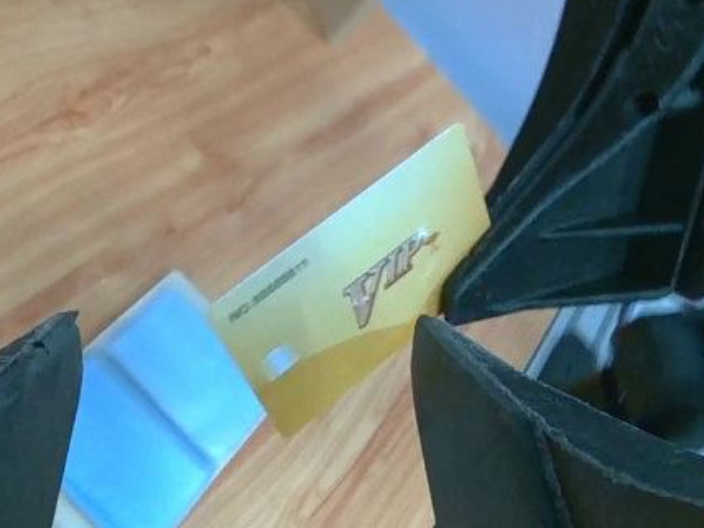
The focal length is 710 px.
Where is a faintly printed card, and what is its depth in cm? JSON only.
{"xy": [313, 319], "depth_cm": 18.7}
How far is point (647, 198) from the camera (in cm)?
22.0
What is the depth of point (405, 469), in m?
0.474
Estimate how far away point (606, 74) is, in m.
0.215
